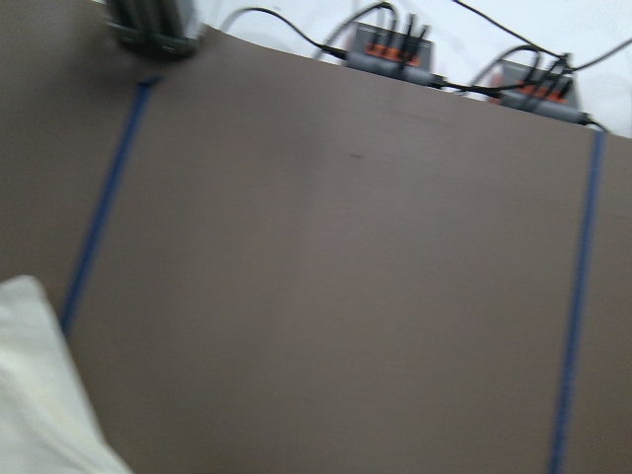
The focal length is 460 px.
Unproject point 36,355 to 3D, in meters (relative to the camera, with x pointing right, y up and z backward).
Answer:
(-0.202, -0.086, -0.327)

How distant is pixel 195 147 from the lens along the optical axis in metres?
0.373

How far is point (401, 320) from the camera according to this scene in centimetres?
36.7

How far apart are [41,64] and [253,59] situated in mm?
171

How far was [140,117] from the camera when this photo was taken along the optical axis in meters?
0.372

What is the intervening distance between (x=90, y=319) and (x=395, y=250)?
0.793ft

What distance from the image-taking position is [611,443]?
36.9 centimetres

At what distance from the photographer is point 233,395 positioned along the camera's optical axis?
34.1cm

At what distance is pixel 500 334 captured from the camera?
0.374 m

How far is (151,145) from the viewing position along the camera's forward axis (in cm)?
36.9

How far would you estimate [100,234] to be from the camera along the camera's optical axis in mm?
351

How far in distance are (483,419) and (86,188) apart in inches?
14.20

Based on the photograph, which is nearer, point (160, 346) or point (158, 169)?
point (160, 346)

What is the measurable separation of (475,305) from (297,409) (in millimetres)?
166

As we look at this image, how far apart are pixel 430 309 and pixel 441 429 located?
9.2 centimetres

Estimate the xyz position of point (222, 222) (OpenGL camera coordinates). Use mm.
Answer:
(-75, 10, -364)

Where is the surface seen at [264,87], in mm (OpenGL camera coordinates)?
(-45, 126, -389)

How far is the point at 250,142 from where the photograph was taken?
0.379 metres

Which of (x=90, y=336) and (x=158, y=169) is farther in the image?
(x=158, y=169)

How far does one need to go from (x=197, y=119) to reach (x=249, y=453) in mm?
264
